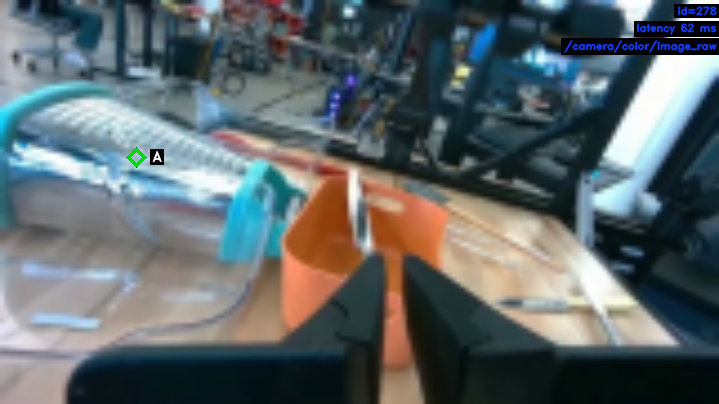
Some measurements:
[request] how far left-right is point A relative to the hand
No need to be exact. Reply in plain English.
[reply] 8 in left, approximately.
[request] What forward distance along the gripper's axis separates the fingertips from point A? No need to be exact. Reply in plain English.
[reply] 8 in.
